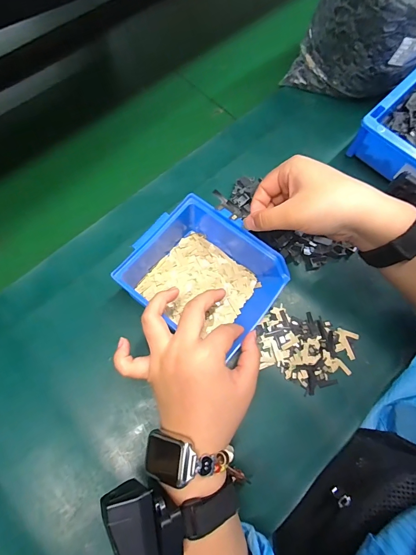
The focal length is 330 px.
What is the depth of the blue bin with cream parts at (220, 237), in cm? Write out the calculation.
Opposite edges: (146, 232), (261, 320)
Physical size ≈ 15.0 cm
Size in the image = √((261 − 146)² + (320 − 232)²) = 145 px
Distance from the camera = focal length × physical size / size in the image = 330 × 15.0 / 145 = 34.1 cm
